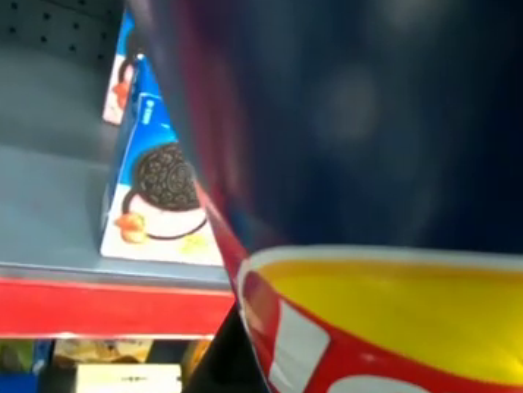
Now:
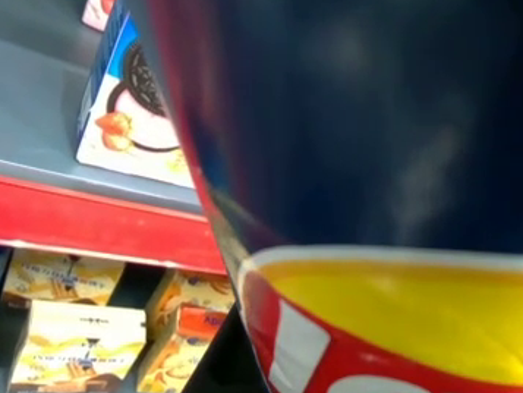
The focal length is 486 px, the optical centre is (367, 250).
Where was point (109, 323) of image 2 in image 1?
[147, 380]
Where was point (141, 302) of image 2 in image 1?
[176, 358]
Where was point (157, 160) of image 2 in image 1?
[171, 246]
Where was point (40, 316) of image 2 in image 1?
[85, 379]
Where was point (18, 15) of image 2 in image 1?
[46, 124]
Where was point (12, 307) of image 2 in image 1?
[63, 368]
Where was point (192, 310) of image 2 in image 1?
hidden
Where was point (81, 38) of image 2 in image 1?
[101, 137]
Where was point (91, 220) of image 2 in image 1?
[117, 307]
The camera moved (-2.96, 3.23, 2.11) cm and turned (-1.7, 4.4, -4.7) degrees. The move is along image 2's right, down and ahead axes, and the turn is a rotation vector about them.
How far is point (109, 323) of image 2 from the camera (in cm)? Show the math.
In image 1: (147, 380)
Lens distortion: small
Without the rotation = (147, 380) rotated by (1.7, -4.4, 4.7) degrees = (92, 349)
Shift in y = 349 - 323 = 26 px
Pixels from centre = 349 - 250 = 99 px
Depth = (focal length * move down - pixels from centre * move ahead) / shift = (486 * 3.23 - 99 * 2.11) / 26 = (1569.78 - 208.89) / 26 = 1360.89 / 26 = 52.3 cm
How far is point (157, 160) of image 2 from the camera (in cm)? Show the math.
In image 1: (171, 246)
Lens distortion: small
Without the rotation = (171, 246) rotated by (1.7, -4.4, 4.7) degrees = (128, 213)
Shift in y = 213 - 160 = 53 px
Pixels from centre = 213 - 250 = -37 px
Depth = (focal length * move down - pixels from centre * move ahead) / shift = (486 * 3.23 - (-37) * 2.11) / 53 = (1569.78 - (-78.07)) / 53 = 1647.85 / 53 = 31.1 cm
